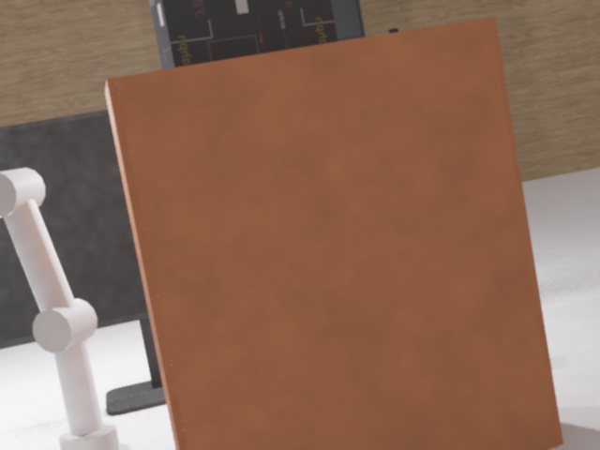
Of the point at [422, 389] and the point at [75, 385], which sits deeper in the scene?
The point at [75, 385]

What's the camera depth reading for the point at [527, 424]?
~41.1 in

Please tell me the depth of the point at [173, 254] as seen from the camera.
~37.5 in

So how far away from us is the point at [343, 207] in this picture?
~38.9 in

